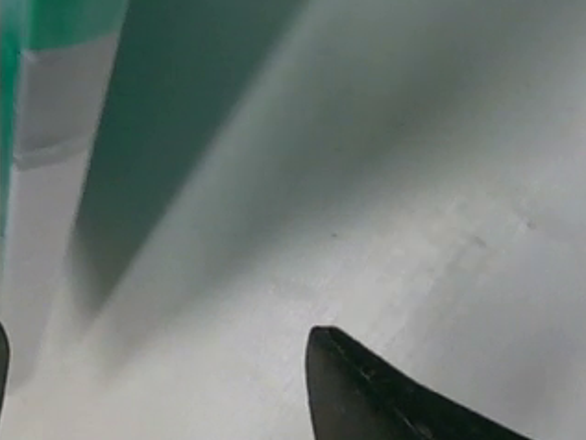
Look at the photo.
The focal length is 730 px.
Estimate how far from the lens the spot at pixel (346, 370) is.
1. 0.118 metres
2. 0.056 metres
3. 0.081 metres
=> 1
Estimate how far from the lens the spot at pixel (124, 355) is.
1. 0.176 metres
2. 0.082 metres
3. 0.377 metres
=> 3
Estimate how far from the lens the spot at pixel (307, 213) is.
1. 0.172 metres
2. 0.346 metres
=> 2
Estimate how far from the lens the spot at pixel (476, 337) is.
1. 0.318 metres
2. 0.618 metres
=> 1
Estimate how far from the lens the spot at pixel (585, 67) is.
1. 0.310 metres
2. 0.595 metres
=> 1
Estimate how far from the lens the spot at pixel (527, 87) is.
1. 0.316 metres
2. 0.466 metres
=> 1
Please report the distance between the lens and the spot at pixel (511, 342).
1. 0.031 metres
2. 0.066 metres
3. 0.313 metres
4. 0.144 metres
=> 3
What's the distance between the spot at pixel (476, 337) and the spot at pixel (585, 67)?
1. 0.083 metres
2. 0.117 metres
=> 2
